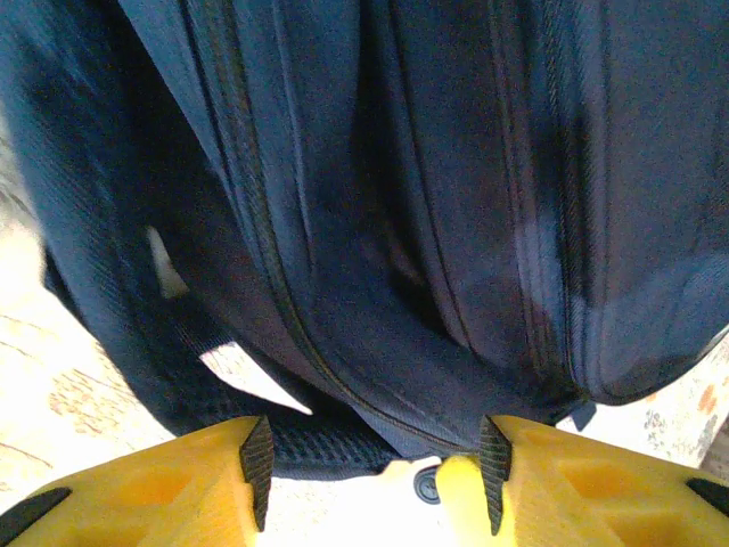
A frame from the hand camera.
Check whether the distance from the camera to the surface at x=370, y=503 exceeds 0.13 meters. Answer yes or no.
Yes.

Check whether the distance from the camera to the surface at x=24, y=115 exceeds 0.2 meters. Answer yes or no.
No.

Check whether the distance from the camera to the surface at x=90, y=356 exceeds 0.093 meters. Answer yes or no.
Yes.

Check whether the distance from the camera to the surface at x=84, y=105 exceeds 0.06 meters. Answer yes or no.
Yes.

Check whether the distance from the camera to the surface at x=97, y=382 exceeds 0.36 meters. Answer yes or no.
No.

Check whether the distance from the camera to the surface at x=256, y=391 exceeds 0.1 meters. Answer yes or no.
Yes.

